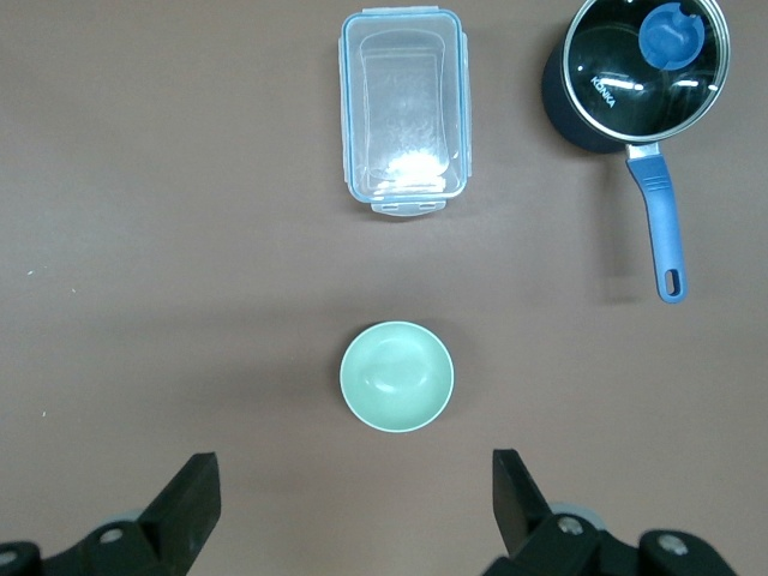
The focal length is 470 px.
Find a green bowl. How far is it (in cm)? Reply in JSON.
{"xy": [397, 376], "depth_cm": 58.5}
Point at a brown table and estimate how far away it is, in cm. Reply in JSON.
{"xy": [168, 240], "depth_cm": 58.5}
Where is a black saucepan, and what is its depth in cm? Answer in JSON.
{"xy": [635, 75], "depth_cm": 47.5}
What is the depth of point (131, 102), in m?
0.569
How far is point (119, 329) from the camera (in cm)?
59.5
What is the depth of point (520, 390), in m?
0.598
